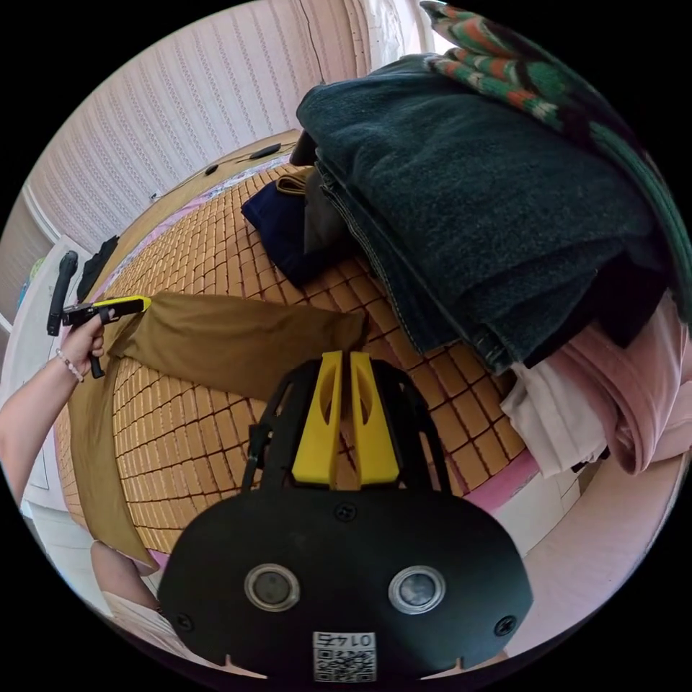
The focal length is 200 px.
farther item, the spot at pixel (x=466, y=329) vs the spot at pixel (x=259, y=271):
spot at pixel (x=259, y=271)
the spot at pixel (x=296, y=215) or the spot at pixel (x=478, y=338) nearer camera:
spot at pixel (x=478, y=338)
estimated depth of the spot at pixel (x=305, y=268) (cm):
20.9
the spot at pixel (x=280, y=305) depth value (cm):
21.2
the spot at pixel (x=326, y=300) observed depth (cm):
21.5
